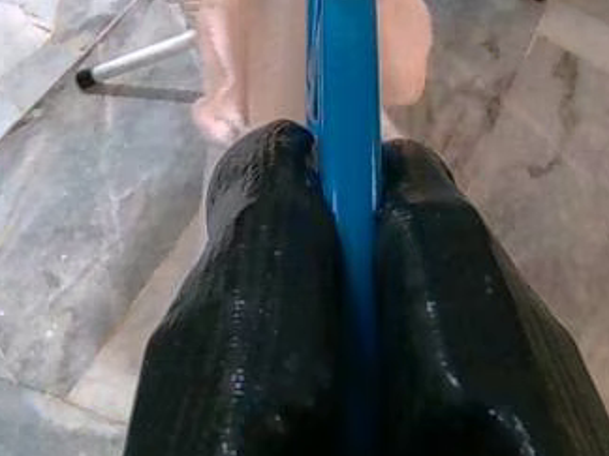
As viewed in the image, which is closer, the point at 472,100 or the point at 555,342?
the point at 555,342

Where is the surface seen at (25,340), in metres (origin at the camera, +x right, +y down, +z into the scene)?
(-0.342, 0.137, 0.930)

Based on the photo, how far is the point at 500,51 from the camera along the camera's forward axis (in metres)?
1.268

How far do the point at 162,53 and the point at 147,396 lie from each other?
3.593 feet

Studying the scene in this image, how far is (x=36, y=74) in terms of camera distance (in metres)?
1.164

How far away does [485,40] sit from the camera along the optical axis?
1.280 meters

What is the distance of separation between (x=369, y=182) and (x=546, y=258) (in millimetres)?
1024

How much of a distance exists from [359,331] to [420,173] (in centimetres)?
2.4

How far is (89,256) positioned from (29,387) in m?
0.184

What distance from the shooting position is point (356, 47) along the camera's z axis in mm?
90

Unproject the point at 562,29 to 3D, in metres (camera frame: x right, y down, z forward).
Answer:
(0.449, -0.348, 1.311)

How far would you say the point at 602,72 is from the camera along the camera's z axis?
1.259 m

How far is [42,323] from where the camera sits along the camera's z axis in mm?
943

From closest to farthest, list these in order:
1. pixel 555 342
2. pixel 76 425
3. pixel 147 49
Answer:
pixel 555 342 → pixel 76 425 → pixel 147 49

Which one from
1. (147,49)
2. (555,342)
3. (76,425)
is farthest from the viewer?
(147,49)

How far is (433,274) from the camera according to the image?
68 mm

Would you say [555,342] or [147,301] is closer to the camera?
[555,342]

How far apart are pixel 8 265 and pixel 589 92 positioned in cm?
92.2

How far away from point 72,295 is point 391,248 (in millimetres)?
947

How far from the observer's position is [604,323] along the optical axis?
3.294ft

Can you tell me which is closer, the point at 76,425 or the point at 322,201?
the point at 322,201

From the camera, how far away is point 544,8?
133.6 centimetres

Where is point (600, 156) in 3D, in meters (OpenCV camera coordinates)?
(0.445, -0.109, 1.156)
